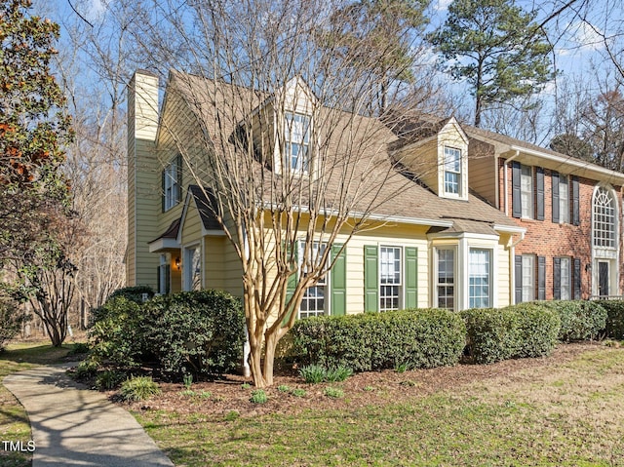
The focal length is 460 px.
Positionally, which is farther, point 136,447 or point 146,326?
point 146,326

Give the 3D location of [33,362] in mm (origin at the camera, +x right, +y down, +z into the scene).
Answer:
(-6519, 3014, 10766)

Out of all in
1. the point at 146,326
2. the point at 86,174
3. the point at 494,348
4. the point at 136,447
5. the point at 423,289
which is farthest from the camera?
the point at 86,174

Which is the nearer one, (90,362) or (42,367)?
(90,362)

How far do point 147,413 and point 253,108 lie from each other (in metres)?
4.71

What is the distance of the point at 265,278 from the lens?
724 centimetres

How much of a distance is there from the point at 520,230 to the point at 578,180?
4.75 m

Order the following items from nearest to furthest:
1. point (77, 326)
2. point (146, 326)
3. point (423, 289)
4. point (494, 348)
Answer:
1. point (146, 326)
2. point (494, 348)
3. point (423, 289)
4. point (77, 326)

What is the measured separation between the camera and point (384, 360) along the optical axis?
8492 millimetres

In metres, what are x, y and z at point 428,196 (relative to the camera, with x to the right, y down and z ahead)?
(3.12, -0.99, 12.32)

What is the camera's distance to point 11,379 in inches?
330

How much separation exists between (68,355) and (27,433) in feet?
23.1

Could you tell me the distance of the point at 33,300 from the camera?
20.0 metres

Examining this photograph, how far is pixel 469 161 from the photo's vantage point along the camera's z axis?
1433 cm

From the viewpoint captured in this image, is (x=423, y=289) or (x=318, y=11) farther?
(x=423, y=289)

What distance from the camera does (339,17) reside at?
284 inches

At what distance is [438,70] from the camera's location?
8.70 m

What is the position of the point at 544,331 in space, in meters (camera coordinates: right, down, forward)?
(5.20, 2.20, 10.28)

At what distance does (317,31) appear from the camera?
23.4 ft

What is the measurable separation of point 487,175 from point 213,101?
31.5 ft

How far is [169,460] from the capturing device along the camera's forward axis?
4.42m

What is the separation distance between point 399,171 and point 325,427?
5608mm

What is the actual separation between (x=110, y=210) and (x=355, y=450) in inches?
973
